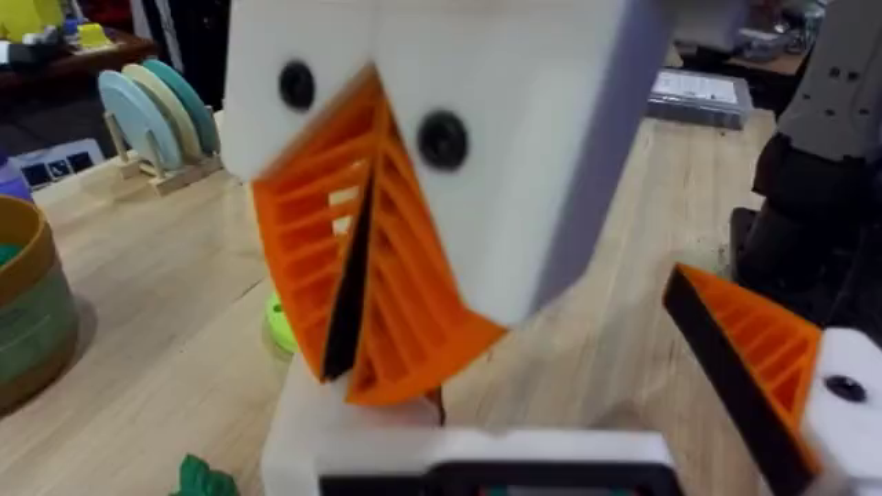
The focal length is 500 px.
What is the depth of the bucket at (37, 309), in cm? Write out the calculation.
Physical size ≈ 12.1 cm
Edges: (39, 211), (39, 390)
Size in the image = 390 - 211 = 179 px
Depth = focal length · physical size / size in the image = 500 · 12.1 / 179 = 33.8 cm
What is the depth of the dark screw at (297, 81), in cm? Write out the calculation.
Physical size ≈ 1.1 cm
Edges: (297, 61), (297, 110)
Size in the image = 110 - 61 = 49 px
Depth = focal length · physical size / size in the image = 500 · 1.1 / 49 = 11.2 cm
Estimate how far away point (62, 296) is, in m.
0.341
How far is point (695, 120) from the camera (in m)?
0.766
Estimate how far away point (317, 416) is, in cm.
13.0
